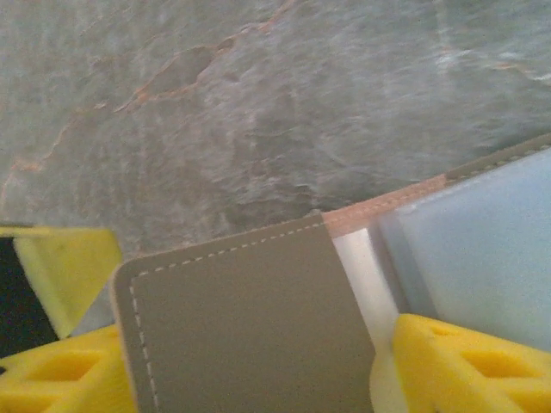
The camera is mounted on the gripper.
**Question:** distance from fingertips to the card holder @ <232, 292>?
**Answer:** My estimate: 0.034 meters.

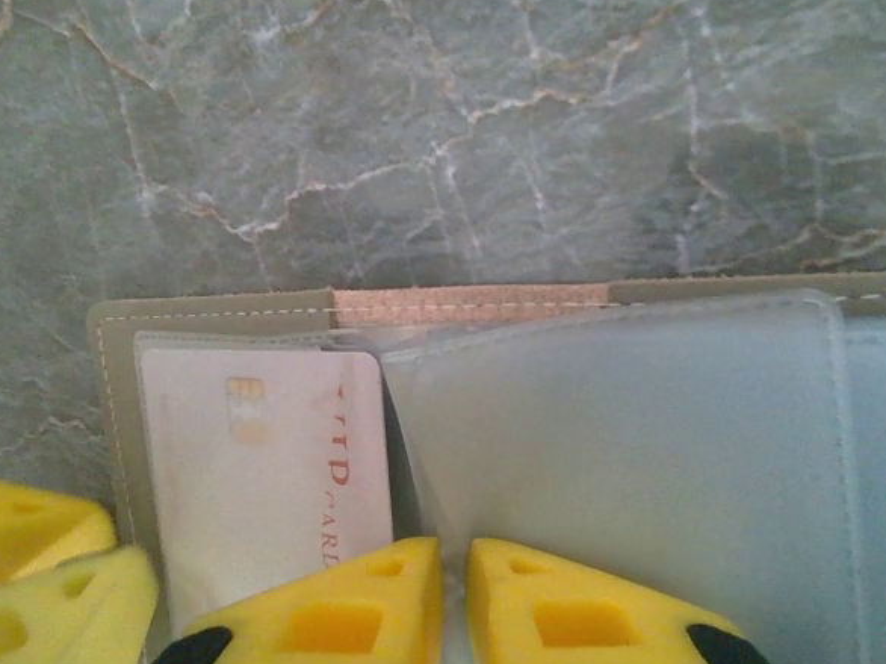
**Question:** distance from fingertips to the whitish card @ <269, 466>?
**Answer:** My estimate: 0.036 meters.

